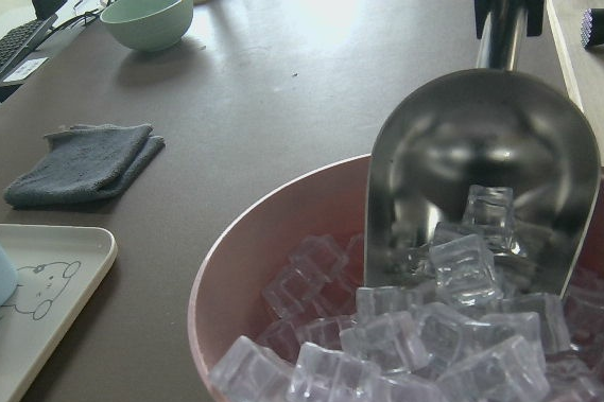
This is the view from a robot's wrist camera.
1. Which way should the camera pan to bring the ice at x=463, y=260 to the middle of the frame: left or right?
right
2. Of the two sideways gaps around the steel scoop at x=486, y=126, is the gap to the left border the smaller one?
no
